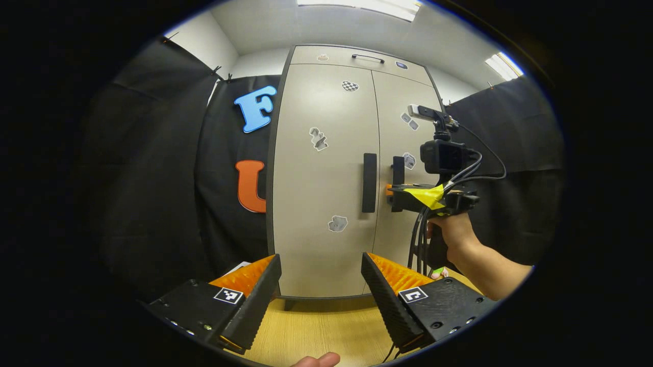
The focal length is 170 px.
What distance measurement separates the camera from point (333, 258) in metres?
0.369

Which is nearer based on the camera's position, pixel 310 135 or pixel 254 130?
pixel 310 135

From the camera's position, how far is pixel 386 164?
0.368m

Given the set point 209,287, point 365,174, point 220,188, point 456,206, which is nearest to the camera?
point 209,287

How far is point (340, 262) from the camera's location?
0.370 metres

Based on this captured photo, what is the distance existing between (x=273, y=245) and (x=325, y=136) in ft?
1.044

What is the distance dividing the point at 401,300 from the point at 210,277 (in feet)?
3.514

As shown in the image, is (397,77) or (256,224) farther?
(256,224)

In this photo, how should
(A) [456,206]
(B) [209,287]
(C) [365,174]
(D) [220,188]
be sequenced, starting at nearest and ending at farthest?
(B) [209,287]
(A) [456,206]
(C) [365,174]
(D) [220,188]

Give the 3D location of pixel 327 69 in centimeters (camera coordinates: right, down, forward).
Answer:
(0.7, -37.8, 35.1)

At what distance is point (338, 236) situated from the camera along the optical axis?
1.204 ft

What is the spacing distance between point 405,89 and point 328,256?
577 mm

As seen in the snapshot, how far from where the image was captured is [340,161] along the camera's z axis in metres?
0.360

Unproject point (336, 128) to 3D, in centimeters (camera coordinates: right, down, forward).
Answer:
(2.6, -15.2, 35.6)

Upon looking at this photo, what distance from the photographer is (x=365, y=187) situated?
1.106 feet

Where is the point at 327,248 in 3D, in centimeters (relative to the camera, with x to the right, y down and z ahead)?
(0.6, 17.1, 36.6)

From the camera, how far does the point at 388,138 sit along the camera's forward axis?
367 mm

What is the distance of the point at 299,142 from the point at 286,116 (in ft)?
0.266

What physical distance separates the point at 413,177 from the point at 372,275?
34.2 centimetres

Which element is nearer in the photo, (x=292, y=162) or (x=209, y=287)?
(x=209, y=287)

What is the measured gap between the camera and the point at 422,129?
14.71 inches

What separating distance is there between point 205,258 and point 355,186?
3.015ft

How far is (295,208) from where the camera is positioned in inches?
13.99
